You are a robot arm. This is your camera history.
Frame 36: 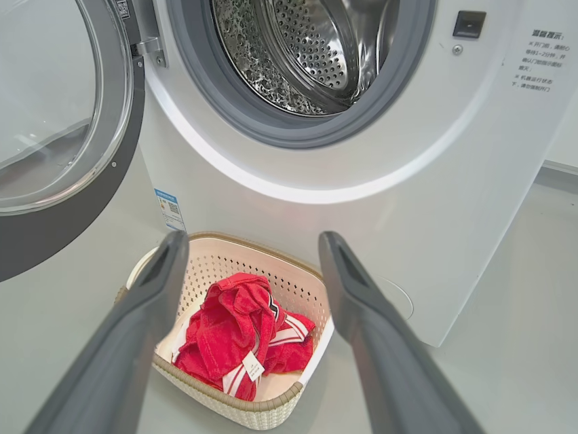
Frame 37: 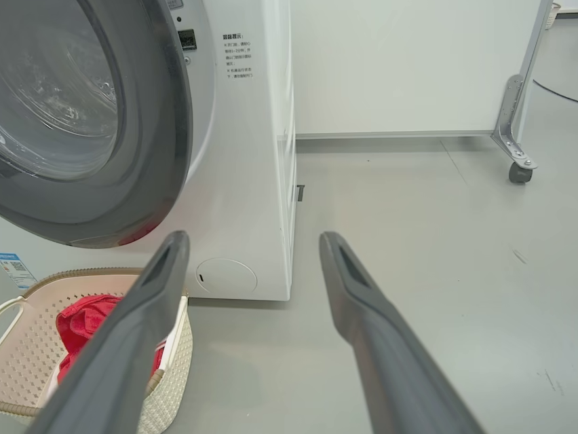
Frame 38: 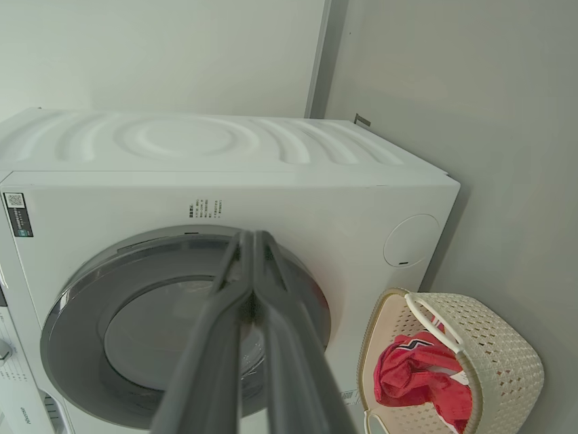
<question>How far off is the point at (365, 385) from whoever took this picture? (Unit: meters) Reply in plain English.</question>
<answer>0.631 metres.</answer>
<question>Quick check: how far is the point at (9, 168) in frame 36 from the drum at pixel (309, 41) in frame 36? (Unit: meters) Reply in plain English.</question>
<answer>approx 0.611 metres</answer>
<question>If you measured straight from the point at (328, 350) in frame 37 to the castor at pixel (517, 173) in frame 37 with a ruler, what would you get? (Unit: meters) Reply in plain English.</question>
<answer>0.703 metres or so.</answer>
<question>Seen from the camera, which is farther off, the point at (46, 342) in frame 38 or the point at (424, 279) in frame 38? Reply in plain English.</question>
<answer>It's the point at (424, 279) in frame 38.</answer>
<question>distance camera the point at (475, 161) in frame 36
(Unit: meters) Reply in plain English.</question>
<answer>About 0.353 metres from the camera.</answer>
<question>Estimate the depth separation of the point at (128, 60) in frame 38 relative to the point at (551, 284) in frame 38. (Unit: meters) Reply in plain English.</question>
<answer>The point at (128, 60) in frame 38 is farther by 0.371 metres.</answer>
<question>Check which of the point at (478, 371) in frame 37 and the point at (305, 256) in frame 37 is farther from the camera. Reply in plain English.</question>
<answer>The point at (305, 256) in frame 37, by depth.</answer>
